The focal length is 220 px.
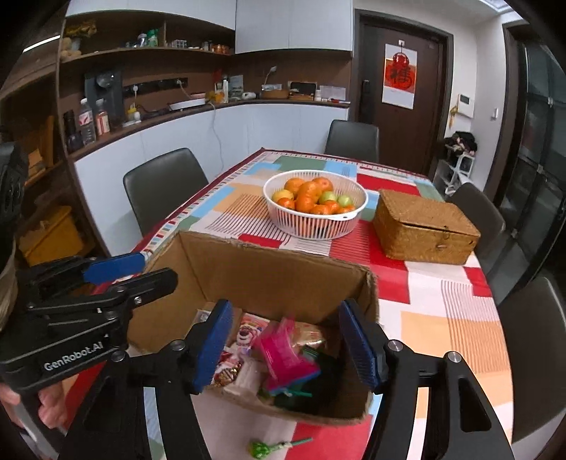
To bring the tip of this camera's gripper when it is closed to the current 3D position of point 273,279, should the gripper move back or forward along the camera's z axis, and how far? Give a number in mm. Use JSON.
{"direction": "forward", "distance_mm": 120}

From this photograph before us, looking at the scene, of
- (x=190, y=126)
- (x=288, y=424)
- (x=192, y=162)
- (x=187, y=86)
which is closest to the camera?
(x=288, y=424)

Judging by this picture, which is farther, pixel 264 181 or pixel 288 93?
pixel 288 93

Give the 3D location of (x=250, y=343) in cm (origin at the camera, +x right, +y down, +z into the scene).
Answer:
(-4.9, 13.6, 27.4)

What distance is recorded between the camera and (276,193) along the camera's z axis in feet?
1.775

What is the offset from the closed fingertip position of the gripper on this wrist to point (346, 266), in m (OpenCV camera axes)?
(0.059, -0.014, 0.081)

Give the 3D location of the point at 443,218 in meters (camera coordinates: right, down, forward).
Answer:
(0.362, -0.059, 0.405)

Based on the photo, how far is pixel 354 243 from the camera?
1.557 feet

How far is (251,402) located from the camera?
113 millimetres

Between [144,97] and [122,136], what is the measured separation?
0.670 metres

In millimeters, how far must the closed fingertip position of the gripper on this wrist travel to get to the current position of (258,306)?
182

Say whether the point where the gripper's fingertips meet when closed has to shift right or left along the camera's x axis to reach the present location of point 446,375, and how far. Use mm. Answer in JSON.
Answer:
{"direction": "right", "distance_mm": 58}

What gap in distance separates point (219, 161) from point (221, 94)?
1.863ft

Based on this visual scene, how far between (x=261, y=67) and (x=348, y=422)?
94.35 inches

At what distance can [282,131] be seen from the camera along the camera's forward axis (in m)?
1.740

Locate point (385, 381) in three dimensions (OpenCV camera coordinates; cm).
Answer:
(3.6, 5.0, 6.2)

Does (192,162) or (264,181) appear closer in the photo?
(264,181)

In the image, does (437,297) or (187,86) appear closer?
(437,297)

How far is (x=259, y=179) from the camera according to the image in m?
0.745

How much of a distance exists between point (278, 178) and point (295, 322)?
1.368 feet

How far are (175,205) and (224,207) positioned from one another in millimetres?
355

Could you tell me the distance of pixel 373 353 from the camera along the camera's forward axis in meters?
0.073

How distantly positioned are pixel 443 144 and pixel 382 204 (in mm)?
1905

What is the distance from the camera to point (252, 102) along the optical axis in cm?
162.9

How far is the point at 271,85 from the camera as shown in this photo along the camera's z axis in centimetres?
167.2

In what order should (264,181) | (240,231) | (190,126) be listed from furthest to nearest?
(190,126) > (264,181) > (240,231)

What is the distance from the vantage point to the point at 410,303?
34.3 cm
